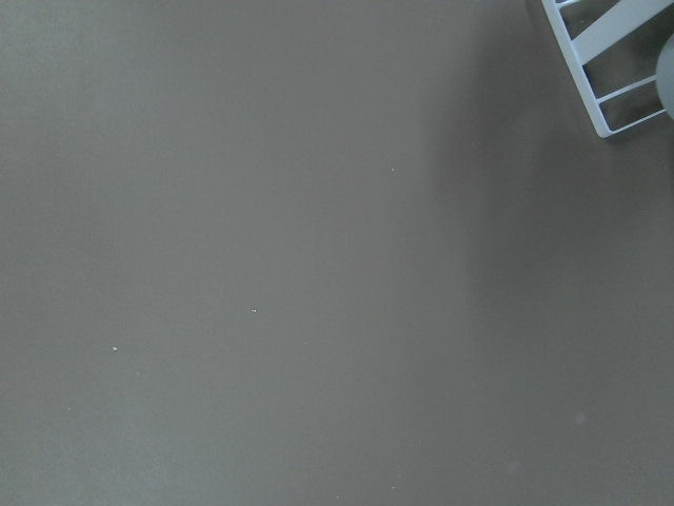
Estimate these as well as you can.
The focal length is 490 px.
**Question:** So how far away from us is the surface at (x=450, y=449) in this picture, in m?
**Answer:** 0.38 m

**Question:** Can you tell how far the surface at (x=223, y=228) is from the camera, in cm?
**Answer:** 37 cm

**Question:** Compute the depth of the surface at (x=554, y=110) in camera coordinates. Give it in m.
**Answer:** 0.38 m

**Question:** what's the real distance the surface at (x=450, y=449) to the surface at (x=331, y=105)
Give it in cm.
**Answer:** 28 cm

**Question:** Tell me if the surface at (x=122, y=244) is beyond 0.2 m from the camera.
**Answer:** Yes

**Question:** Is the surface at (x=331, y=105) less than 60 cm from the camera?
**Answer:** Yes

